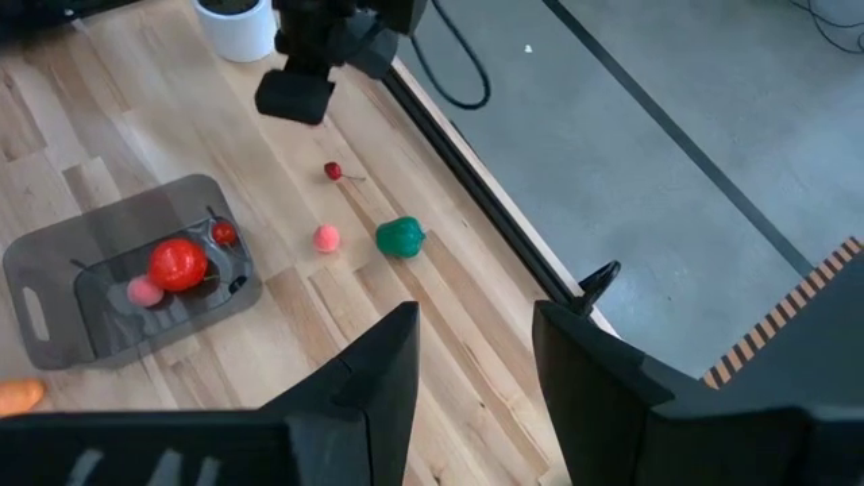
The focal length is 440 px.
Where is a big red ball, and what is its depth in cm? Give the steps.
Position in the image: (178, 258)
Edge pixels: (173, 290), (183, 239)
Size in pixels = √((183 - 173)² + (290 - 239)²) = 52 px
Physical size ≈ 5.4 cm
Depth = focal length × physical size / size in pixels = 440 × 5.4 / 52 = 45.7 cm
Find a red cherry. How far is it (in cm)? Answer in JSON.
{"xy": [223, 231], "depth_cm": 49.8}
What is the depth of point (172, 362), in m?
0.46
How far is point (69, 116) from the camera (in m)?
0.55
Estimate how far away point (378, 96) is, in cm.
62.7
